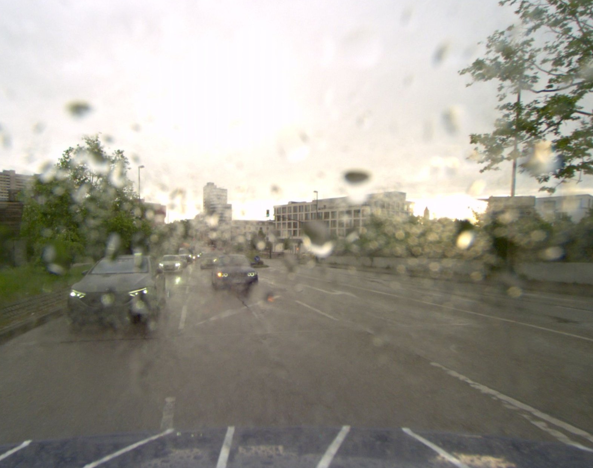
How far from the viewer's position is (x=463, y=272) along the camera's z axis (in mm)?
22455

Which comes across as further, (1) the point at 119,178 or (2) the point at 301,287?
(1) the point at 119,178

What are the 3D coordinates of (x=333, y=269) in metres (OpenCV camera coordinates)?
(2.84, 3.13, 30.49)

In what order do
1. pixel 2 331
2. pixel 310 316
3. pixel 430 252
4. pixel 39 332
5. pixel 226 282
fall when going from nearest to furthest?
pixel 2 331 < pixel 39 332 < pixel 310 316 < pixel 226 282 < pixel 430 252

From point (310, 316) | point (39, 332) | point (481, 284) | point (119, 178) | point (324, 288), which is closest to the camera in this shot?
point (39, 332)

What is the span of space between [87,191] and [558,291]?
40.8 m

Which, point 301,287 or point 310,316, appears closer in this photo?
point 310,316

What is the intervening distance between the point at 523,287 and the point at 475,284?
2186 millimetres

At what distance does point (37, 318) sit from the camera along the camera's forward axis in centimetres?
704

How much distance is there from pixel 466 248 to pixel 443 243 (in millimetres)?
3939

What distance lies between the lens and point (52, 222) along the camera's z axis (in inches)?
1363

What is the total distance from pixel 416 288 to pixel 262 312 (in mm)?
8462

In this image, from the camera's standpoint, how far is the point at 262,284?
1588 cm

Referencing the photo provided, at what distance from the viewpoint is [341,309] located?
9526 millimetres

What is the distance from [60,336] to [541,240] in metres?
21.7

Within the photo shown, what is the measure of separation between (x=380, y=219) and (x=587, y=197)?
4033 cm

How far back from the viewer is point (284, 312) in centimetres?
892

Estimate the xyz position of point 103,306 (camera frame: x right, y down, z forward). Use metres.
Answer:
(-4.04, 1.49, 6.38)

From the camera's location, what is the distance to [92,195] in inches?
1436

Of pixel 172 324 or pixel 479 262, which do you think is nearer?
pixel 172 324

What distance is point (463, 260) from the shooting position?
22.5 m

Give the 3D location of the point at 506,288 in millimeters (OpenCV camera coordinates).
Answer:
(8555, 2377, 16295)

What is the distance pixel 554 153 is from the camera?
540 inches
